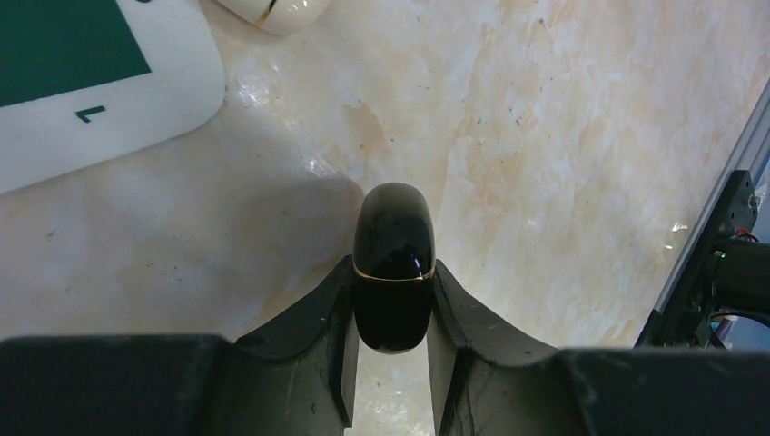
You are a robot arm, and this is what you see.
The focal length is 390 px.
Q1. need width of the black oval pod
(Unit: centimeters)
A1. 2.3 cm

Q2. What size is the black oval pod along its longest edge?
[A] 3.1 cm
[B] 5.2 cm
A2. [B] 5.2 cm

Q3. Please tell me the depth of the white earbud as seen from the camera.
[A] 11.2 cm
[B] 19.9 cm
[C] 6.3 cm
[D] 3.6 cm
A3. [A] 11.2 cm

